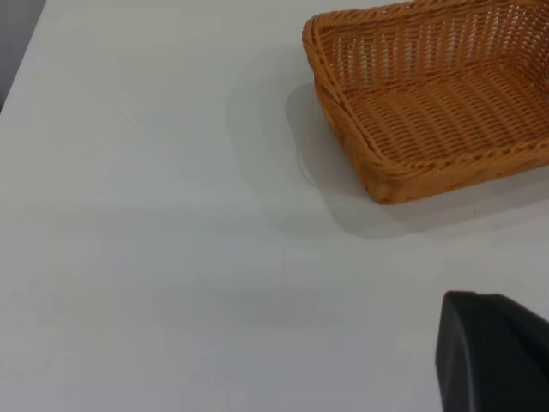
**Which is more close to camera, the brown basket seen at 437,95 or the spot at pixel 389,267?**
The spot at pixel 389,267.

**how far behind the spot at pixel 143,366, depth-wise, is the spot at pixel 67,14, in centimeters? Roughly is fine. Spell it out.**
Twenty-one centimetres.

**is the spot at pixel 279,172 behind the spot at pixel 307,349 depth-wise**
Yes.

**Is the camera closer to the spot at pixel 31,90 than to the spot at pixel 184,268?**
No.

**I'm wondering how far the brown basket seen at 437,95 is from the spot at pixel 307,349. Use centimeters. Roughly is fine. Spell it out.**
Thirty-one centimetres.

